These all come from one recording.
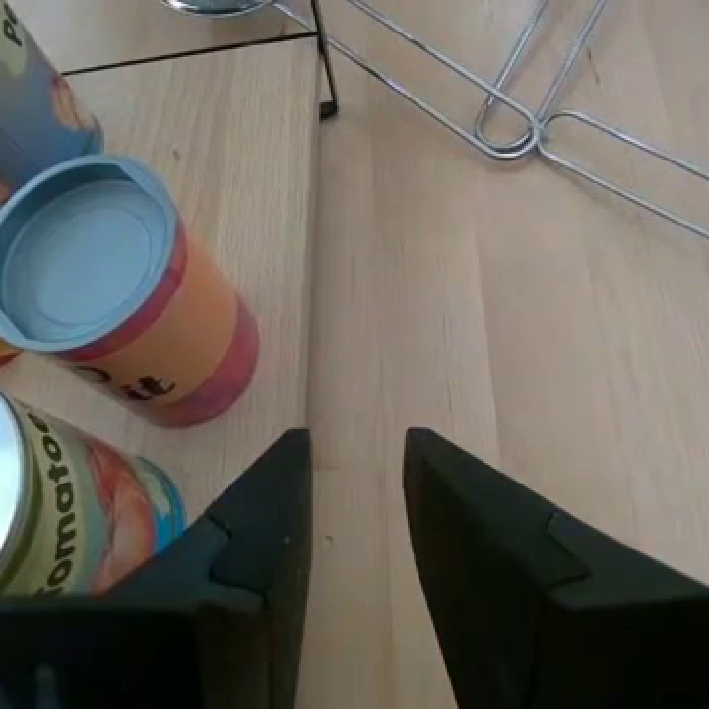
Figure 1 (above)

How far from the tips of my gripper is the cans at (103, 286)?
Roughly 106 mm.
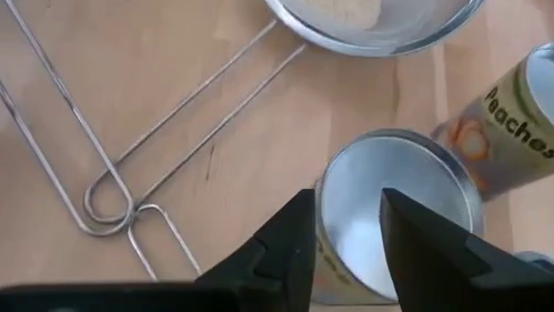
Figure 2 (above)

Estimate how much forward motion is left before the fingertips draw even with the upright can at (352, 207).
The upright can at (352, 207) is 15 mm ahead.
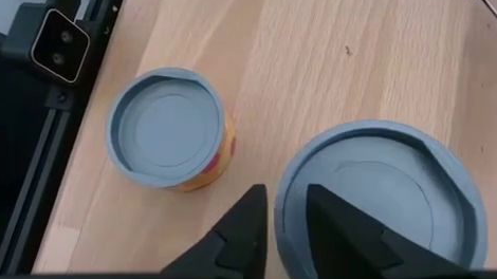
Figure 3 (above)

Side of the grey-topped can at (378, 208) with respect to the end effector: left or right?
For the grey-topped can at (378, 208), it's right.
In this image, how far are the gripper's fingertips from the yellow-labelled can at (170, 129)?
Roughly 99 mm.
